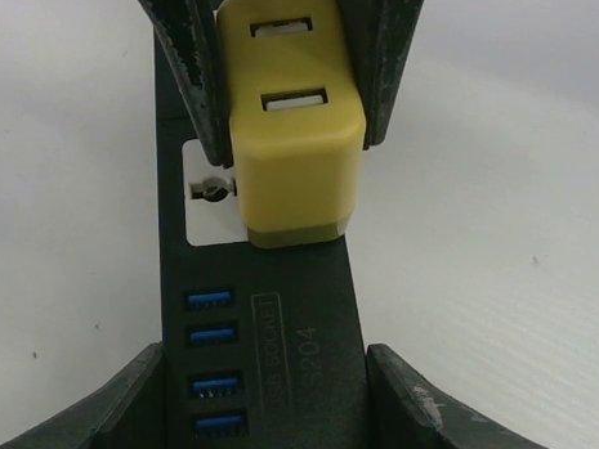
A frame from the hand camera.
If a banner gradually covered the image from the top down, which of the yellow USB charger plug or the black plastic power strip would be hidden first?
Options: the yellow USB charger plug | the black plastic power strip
the yellow USB charger plug
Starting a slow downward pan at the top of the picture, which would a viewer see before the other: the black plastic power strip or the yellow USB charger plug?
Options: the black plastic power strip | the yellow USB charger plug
the yellow USB charger plug
